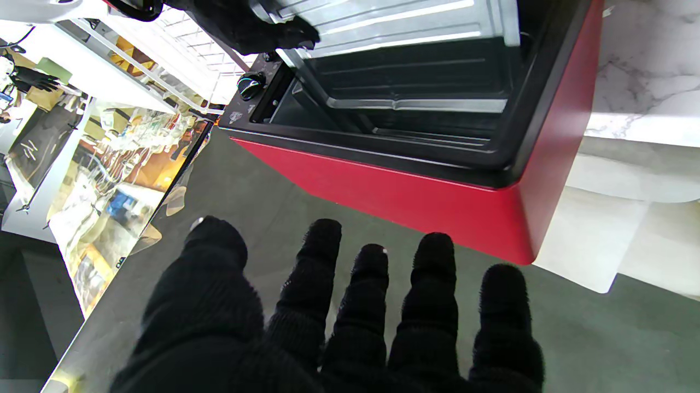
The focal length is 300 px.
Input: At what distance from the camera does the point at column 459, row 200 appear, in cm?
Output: ~20.3 cm
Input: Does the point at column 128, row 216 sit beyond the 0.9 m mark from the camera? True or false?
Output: True
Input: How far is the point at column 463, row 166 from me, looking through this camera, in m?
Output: ~0.166 m
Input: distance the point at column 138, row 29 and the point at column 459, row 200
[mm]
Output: ~845 mm
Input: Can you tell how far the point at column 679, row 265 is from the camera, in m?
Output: ~0.388 m
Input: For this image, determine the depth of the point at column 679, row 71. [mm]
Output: ~248 mm
